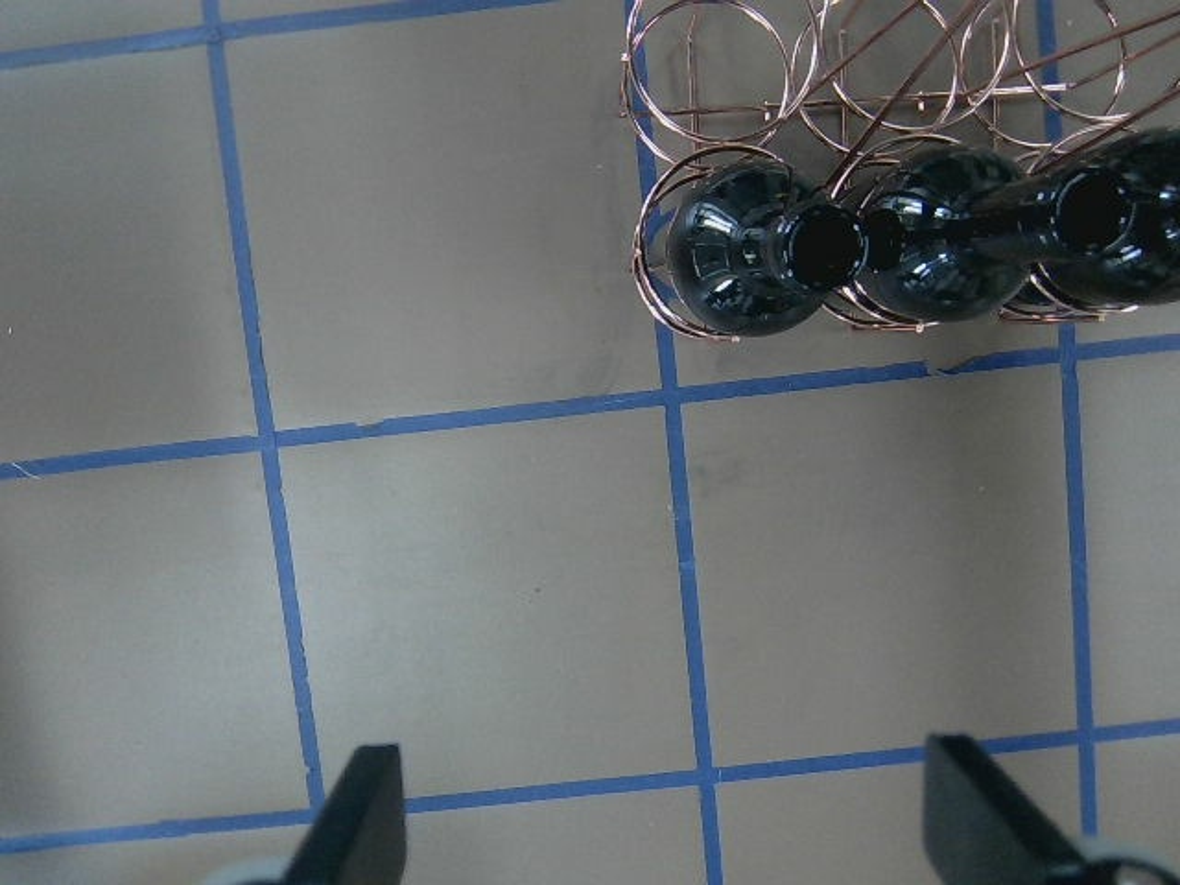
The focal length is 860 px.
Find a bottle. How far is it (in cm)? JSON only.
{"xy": [955, 222], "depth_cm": 32.0}
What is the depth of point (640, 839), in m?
0.540
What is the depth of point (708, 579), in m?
0.524
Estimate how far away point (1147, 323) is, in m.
0.507
